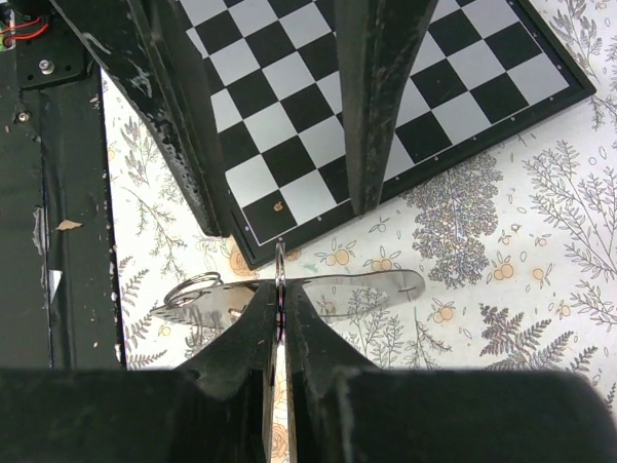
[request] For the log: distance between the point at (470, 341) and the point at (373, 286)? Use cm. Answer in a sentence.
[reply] I'd say 8.7 centimeters.
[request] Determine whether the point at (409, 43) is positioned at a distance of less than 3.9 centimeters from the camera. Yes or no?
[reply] No.
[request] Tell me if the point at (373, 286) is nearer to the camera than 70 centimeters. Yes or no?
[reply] Yes.
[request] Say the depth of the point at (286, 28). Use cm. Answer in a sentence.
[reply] That's 40.0 centimeters.
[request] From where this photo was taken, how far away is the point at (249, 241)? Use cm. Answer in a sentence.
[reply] The depth is 36.2 centimeters.
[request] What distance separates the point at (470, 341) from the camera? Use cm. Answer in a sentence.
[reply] Its depth is about 35.6 centimeters.
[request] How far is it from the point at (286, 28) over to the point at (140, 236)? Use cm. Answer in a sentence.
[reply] I'd say 22.9 centimeters.
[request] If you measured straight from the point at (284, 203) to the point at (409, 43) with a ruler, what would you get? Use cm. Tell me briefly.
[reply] Close to 27.5 centimeters.
